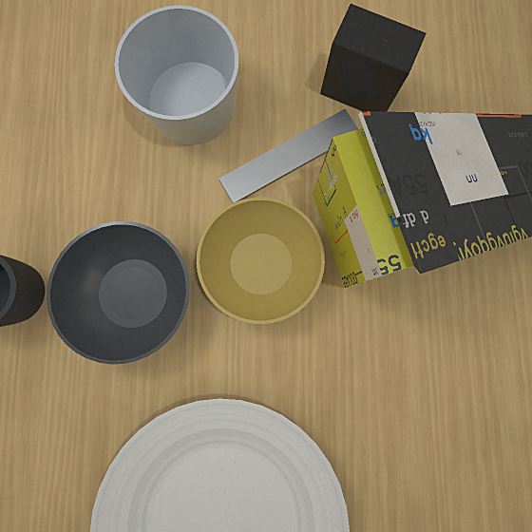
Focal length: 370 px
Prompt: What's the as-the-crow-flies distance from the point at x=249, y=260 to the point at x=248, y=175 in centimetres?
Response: 8

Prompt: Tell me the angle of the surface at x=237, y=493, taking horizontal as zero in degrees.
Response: 0

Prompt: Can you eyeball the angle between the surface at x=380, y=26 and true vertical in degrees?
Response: 90

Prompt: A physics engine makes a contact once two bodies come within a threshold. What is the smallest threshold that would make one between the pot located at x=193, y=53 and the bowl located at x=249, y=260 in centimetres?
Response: 7

